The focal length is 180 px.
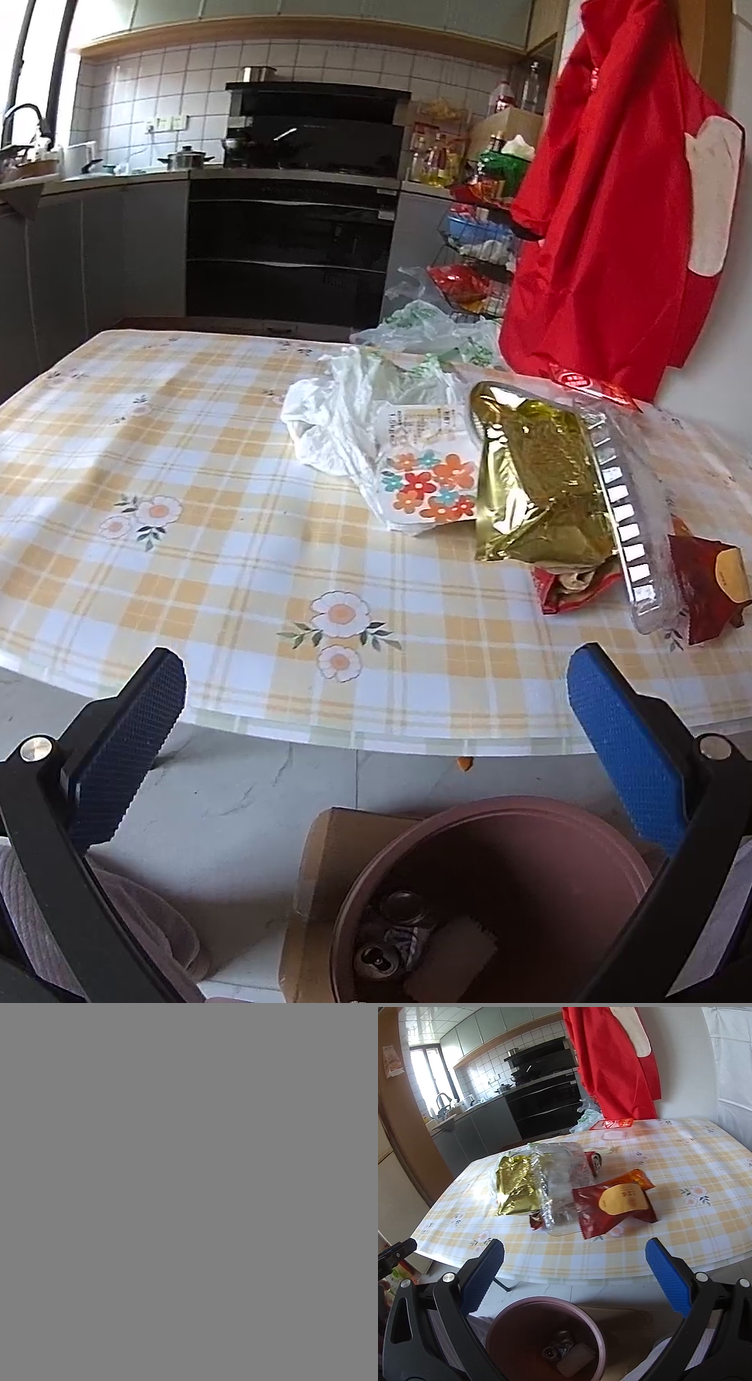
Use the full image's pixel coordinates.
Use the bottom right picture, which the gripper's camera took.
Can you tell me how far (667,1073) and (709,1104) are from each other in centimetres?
23.9

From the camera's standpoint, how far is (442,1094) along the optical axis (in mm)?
1650

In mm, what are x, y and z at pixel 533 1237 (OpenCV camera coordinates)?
(-62, 86, 336)

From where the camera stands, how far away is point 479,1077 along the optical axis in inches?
86.67

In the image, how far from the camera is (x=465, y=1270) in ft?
0.25

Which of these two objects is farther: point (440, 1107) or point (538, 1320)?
point (440, 1107)

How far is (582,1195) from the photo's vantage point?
0.29m

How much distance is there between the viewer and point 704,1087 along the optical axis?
448 mm

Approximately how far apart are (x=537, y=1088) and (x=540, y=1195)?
1.98m

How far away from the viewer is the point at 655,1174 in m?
0.37

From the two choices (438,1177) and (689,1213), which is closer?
(689,1213)

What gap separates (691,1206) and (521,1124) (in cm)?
225.2

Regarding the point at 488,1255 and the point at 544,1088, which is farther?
the point at 544,1088

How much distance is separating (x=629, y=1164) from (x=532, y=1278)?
0.34 metres

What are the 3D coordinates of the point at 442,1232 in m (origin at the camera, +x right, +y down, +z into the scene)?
(-0.391, 0.121, 0.457)

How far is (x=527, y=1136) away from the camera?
225.8 cm

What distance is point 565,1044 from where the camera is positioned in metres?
1.74

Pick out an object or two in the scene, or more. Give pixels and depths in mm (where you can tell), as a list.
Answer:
- clear plastic tray [563, 1191]
- orange packet [636, 1179]
- can [595, 1162]: 411 mm
- gold foil pouch [514, 1185]: 324 mm
- dark red snack packet [615, 1208]: 252 mm
- pink bin [546, 1338]: 419 mm
